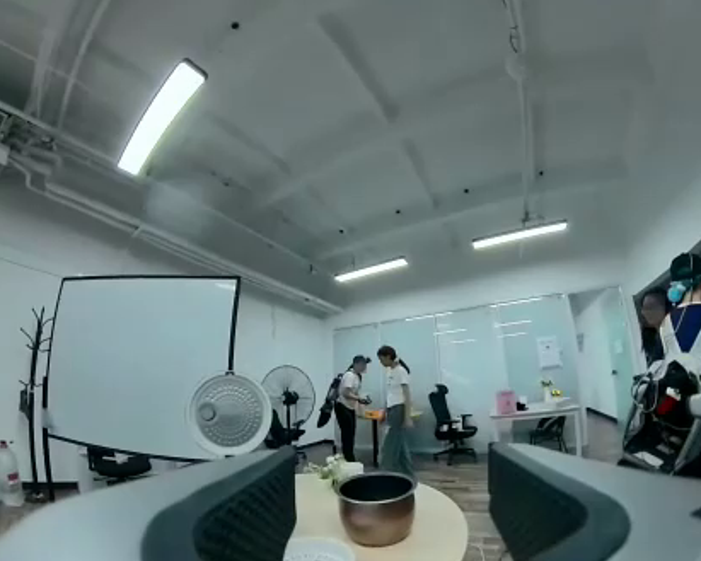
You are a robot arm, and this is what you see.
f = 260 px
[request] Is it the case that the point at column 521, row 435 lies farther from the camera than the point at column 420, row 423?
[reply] Nope.
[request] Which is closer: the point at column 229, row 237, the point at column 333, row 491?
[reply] The point at column 333, row 491.
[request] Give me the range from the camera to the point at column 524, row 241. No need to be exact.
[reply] 3.7 m.
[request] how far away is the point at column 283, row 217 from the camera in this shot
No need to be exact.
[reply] 4.1 m.
